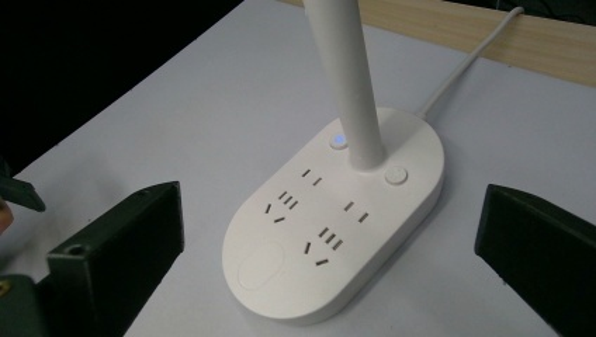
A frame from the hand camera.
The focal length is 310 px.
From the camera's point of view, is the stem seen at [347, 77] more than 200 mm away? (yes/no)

No.

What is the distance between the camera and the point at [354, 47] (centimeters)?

14.0 cm.

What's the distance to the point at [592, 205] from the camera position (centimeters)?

18.4 cm.

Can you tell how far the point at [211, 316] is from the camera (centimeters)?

22.3 cm.

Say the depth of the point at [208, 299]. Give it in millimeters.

231 mm.

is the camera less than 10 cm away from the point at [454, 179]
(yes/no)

No.

